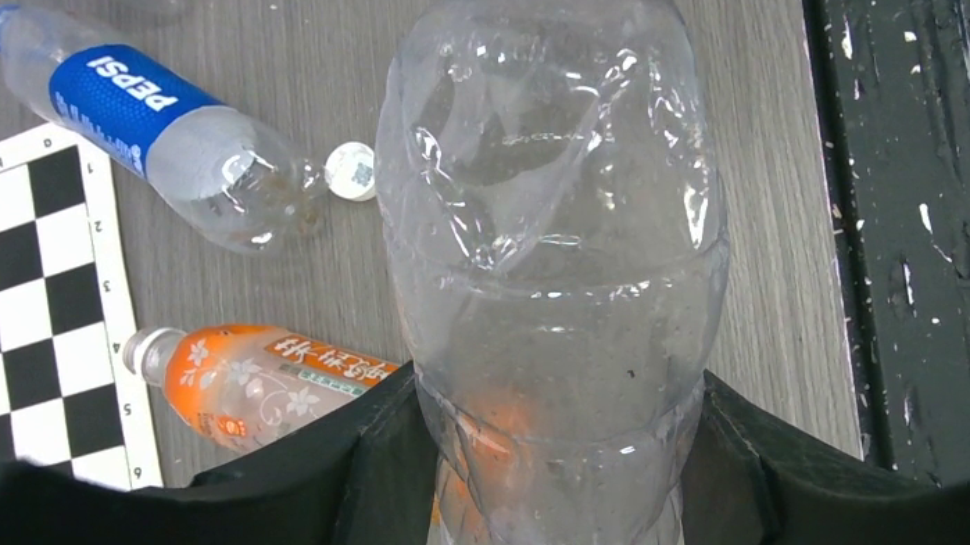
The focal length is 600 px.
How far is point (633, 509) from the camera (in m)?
0.093
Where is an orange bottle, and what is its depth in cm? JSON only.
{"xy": [251, 379], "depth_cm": 26.7}
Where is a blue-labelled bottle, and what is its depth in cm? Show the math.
Position in the image: (232, 175)
Opposite edges: (119, 162), (180, 78)
Apparent size = √((180 − 119)² + (162 − 78)²) = 104 px
Actual size ≈ 5.2 cm
Distance = focal length × actual size / apparent size = 600 × 5.2 / 104 = 30.0 cm
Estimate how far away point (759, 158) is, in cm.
29.6
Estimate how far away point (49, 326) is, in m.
0.356
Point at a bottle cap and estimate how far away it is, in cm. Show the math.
Position in the image: (350, 161)
Opposite edges: (348, 143), (351, 200)
Apparent size = √((351 − 348)² + (200 − 143)²) = 57 px
Actual size ≈ 3.1 cm
Distance = focal length × actual size / apparent size = 600 × 3.1 / 57 = 32.6 cm
